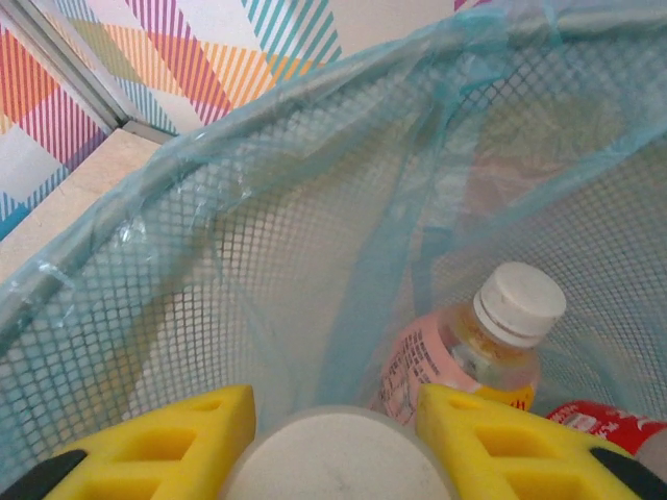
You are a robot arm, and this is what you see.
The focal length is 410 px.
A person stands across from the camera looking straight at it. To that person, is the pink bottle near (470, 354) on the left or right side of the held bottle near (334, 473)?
left
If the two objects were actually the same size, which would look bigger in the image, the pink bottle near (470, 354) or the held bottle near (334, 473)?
the held bottle
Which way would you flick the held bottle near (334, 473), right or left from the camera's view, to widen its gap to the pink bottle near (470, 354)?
left
